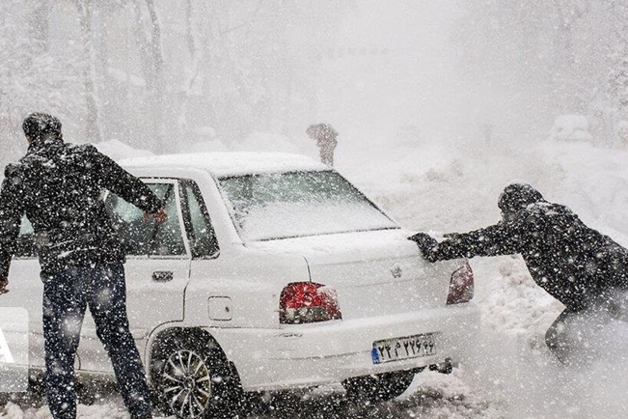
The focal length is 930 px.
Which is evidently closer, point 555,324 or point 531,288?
point 555,324

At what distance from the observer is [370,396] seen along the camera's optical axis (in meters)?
6.08

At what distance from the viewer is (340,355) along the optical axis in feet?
16.4

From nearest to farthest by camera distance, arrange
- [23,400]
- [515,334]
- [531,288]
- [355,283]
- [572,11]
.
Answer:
1. [355,283]
2. [23,400]
3. [515,334]
4. [531,288]
5. [572,11]

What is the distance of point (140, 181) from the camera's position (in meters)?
5.30

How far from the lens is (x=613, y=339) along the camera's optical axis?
17.7 ft

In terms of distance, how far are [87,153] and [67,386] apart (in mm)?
1303

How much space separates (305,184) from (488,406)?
184cm

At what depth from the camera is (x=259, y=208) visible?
5638 mm

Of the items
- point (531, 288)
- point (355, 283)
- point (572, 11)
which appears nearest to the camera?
point (355, 283)

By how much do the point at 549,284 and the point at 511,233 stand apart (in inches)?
15.7

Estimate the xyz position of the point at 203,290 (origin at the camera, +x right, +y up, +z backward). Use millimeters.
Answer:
(-628, -455, -5276)

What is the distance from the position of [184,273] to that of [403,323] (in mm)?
1294

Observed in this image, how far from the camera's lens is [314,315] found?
5.00m

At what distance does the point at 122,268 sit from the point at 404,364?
1.69 meters

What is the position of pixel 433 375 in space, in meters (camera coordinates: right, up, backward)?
(0.87, -1.21, -6.82)

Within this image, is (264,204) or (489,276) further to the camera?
(489,276)

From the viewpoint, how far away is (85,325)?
5.83 m

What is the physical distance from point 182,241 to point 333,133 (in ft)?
54.8

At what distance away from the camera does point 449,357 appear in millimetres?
5461

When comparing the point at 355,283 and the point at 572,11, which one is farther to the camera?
the point at 572,11

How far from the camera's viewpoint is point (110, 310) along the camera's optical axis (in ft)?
17.2

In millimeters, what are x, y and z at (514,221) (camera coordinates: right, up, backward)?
(1215, -73, -5616)
